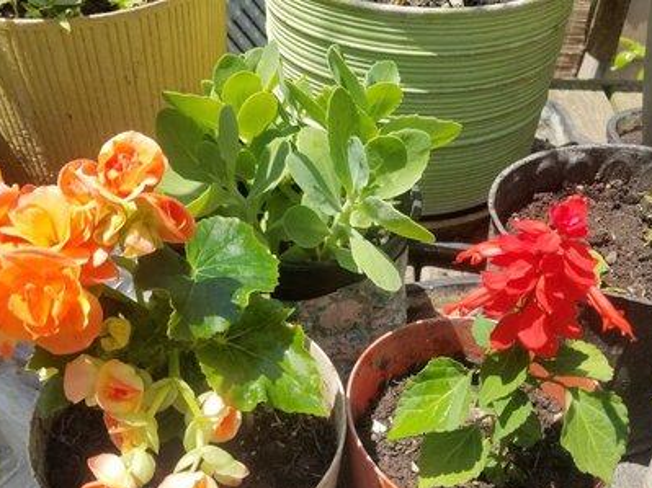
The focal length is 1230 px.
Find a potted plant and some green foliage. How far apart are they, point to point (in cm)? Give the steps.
Potted plant: at (152, 364), depth ≈ 73.8 cm
Green foliage: at (304, 157), depth ≈ 77.2 cm
Offset across the image ≈ 15.8 cm
Depth offset = 77.2 − 73.8 = 3.4 cm
Straight-line distance = √(offset across the image² + depth offset²) = √(15.8² + 3.4²) = 16.2 cm
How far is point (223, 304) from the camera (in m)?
0.681
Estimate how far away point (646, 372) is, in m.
0.902
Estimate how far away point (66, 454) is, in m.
0.795
